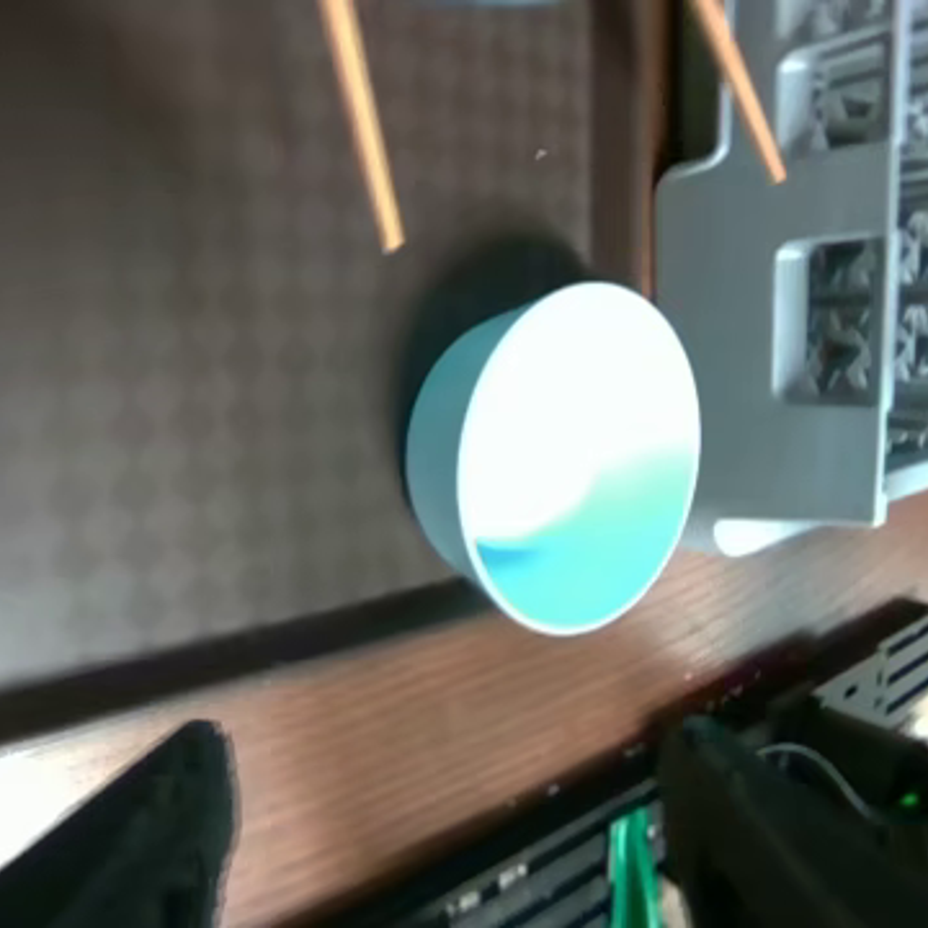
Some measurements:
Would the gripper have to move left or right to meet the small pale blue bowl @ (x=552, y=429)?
Right.

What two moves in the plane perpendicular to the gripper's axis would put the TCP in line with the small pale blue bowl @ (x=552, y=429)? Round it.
Right by 4 cm / down by 6 cm.

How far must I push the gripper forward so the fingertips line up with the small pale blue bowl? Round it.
Around 24 cm.

